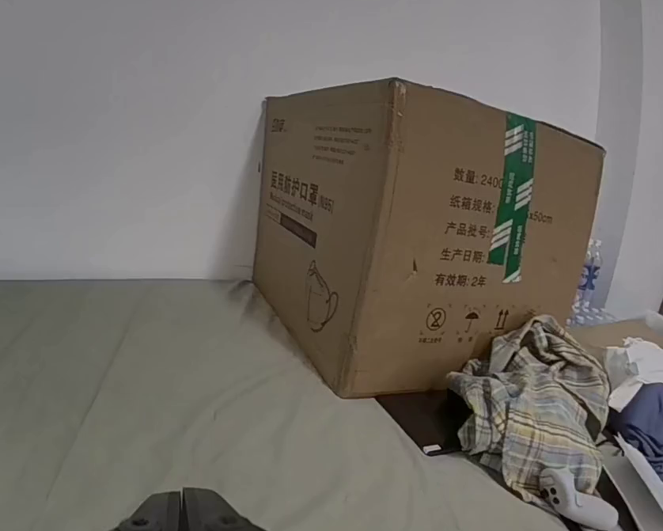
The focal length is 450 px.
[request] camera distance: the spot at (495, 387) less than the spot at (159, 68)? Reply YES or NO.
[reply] YES
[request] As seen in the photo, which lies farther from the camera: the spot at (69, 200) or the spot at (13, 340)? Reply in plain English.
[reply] In this photo, of the spot at (69, 200) and the spot at (13, 340), the more distant one is the spot at (69, 200).
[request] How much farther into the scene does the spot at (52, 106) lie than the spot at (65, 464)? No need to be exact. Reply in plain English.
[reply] In this image, the spot at (52, 106) is behind the spot at (65, 464) by roughly 47 cm.
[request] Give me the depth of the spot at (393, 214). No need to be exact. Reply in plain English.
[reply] The spot at (393, 214) has a depth from the camera of 66 cm.
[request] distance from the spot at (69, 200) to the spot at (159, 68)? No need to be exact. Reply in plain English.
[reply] Going straight from the spot at (69, 200) to the spot at (159, 68) covers 40 cm.
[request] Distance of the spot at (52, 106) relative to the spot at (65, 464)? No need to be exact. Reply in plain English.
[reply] As the crow flies, the spot at (65, 464) to the spot at (52, 106) is 87 cm.
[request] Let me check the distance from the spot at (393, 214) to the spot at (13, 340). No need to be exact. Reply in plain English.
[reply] The vector from the spot at (393, 214) to the spot at (13, 340) has a length of 69 cm.
